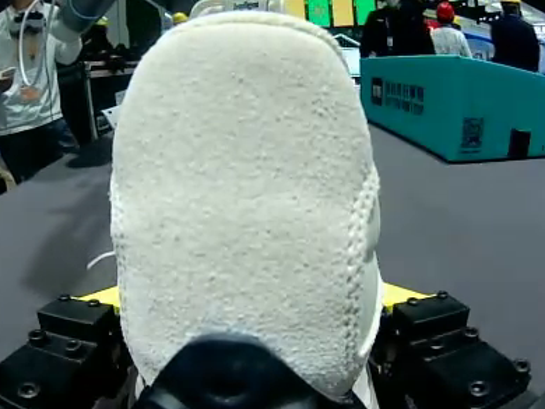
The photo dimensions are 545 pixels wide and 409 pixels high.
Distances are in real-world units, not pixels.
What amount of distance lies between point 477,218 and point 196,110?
0.821 feet

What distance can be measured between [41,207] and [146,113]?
11.95 inches

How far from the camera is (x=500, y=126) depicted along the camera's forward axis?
0.321m

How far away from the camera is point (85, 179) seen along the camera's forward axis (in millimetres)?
338

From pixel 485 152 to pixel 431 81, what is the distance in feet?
0.423

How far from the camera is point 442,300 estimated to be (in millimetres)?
78

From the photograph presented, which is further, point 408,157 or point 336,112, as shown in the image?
point 408,157

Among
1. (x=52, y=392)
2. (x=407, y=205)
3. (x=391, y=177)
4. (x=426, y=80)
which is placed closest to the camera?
(x=52, y=392)

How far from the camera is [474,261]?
0.537ft

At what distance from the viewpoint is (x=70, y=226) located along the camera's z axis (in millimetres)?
221

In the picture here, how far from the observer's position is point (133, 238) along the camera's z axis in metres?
0.061

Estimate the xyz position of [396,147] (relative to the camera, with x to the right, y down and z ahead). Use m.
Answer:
(0.188, -0.083, 0.416)

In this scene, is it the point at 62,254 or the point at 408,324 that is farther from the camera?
the point at 62,254

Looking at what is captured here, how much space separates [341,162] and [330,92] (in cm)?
1.6

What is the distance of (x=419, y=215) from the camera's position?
228 mm

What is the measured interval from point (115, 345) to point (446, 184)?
319 millimetres

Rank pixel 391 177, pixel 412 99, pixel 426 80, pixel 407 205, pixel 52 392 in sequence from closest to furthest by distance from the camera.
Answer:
pixel 52 392, pixel 407 205, pixel 391 177, pixel 426 80, pixel 412 99

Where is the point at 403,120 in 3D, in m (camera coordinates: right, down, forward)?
(0.224, -0.137, 0.454)

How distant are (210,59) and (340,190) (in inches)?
1.58

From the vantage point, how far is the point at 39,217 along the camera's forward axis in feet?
0.774

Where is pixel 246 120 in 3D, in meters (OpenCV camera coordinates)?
(-0.005, -0.017, 0.059)

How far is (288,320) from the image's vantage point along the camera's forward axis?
0.188 ft

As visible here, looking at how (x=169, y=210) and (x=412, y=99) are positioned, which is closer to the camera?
(x=169, y=210)
